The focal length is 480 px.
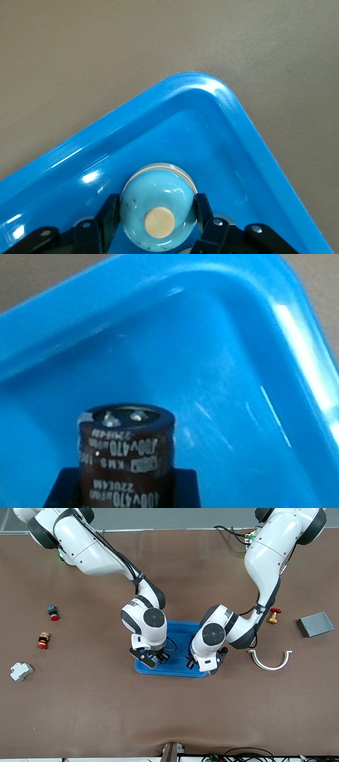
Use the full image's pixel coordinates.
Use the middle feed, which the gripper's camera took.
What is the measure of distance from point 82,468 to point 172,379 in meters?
0.057

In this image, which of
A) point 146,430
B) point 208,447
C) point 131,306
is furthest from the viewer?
point 208,447

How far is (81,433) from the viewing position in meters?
0.143

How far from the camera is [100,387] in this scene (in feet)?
0.617

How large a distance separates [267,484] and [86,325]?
0.339 ft

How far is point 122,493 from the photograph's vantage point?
0.140 metres

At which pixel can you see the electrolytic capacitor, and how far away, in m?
[125, 507], 0.141 m

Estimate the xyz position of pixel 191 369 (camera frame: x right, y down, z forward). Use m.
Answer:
(0.008, -0.005, 0.187)

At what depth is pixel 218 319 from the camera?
0.180m

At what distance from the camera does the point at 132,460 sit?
139 millimetres

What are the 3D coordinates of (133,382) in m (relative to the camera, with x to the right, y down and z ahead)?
(-0.014, 0.000, 0.188)

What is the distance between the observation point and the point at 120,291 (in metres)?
0.147

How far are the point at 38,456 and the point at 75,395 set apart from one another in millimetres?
31

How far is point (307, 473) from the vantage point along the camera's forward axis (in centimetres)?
20.3

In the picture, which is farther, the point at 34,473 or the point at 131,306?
the point at 34,473

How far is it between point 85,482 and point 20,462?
6.4cm

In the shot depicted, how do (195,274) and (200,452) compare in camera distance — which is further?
(200,452)

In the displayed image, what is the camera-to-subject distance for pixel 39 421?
0.192 metres
